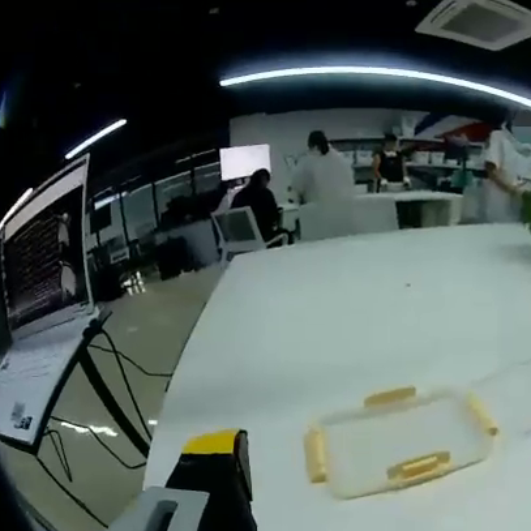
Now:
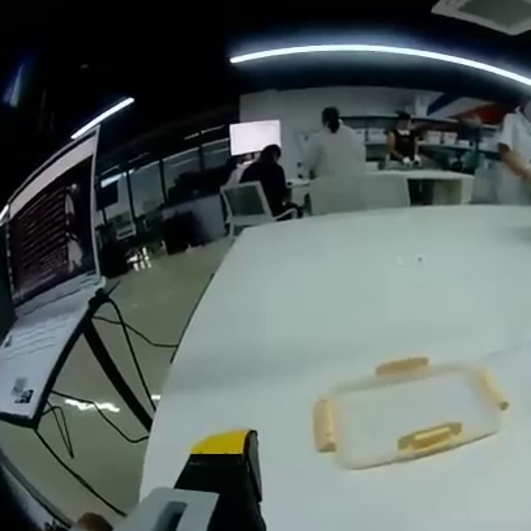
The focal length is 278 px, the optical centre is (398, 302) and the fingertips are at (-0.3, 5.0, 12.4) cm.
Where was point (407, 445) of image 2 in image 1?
[396, 475]
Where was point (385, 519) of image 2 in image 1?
out of view
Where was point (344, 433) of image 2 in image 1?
[335, 465]
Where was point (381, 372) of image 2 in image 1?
[370, 403]
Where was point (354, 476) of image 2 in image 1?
[345, 506]
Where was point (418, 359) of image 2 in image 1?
[405, 389]
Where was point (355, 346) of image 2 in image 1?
[346, 373]
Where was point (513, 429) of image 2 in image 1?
[503, 455]
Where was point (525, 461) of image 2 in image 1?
[516, 485]
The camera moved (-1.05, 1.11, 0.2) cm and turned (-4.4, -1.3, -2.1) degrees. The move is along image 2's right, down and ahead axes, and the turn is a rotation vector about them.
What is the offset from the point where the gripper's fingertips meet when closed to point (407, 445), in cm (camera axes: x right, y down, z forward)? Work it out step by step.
Same point in image 1: (396, 475)
Lens distortion: too large to triangulate
Estimated depth ~ 22.5 cm
Right of the camera ~ 0.8 cm
Down from the camera ~ 12.8 cm
Offset = (right, down, depth) - fingertips = (0.8, 12.8, 22.5) - (-0.3, 5.0, 12.4) = (1.1, 7.8, 10.1) cm
Between the fingers? no
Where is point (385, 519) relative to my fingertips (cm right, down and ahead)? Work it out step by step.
Same point in image 1: out of view, so can't triangulate
Estimated depth ~ 17.8 cm
Right of the camera ~ -1.1 cm
Down from the camera ~ 18.1 cm
Offset = (right, down, depth) - fingertips = (-1.1, 18.1, 17.8) - (-0.3, 5.0, 12.4) = (-0.8, 13.1, 5.4) cm
Between the fingers? no
